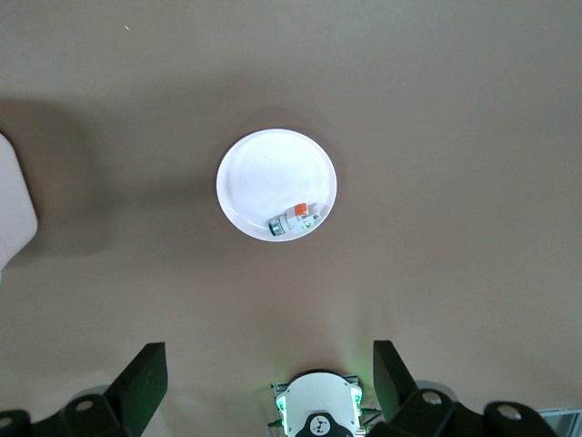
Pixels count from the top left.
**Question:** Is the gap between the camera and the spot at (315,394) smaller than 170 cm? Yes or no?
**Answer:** yes

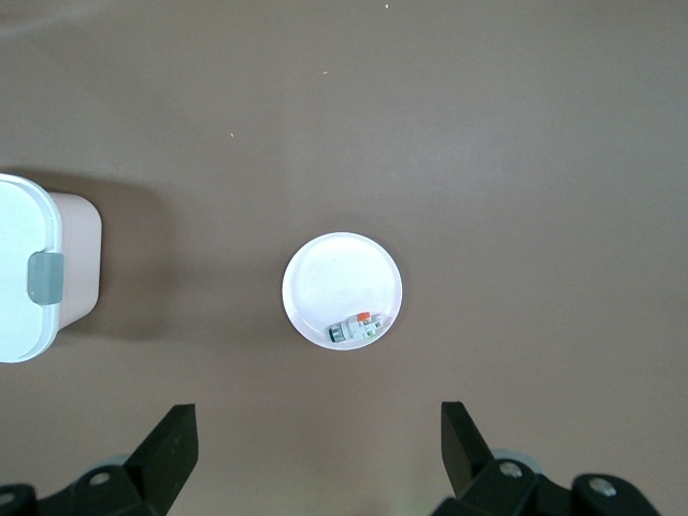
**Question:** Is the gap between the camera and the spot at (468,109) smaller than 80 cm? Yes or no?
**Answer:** yes

